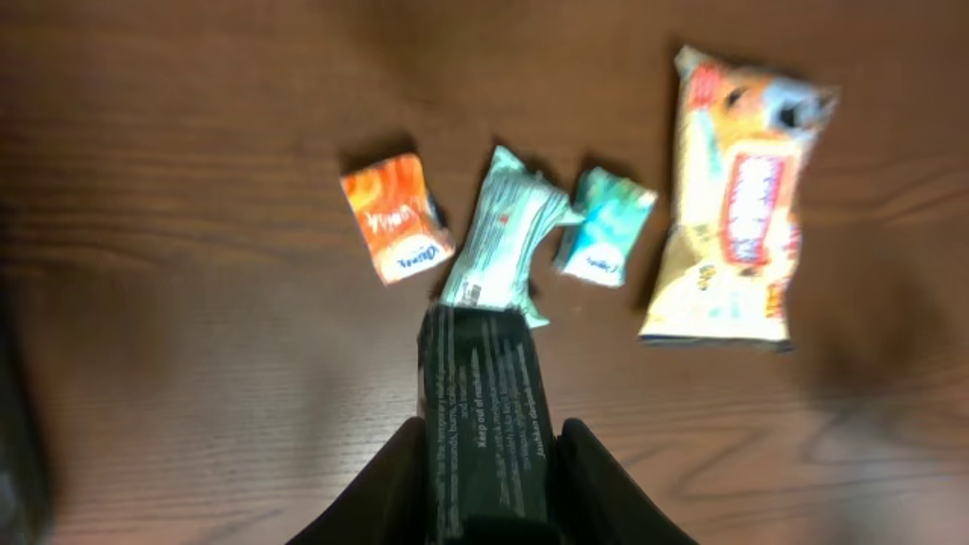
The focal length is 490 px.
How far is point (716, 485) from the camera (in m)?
0.435
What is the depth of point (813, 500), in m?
0.462
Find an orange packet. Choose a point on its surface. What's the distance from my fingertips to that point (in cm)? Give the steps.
Where the fingertips would meet: pixel (483, 447), depth ≈ 9.5 cm
Orange packet: pixel (385, 189), depth ≈ 30.3 cm
Ahead = object depth − fingertip depth = 30.3 − 9.5 = 20.8 cm
Right of the fingertips ≈ -6.3 cm
Down from the fingertips ≈ -8.5 cm
Total distance = √(ahead² + right² + down²) = √(20.8² + (-6.3)² + (-8.5)²) = 23.3 cm
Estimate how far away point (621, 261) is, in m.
0.342
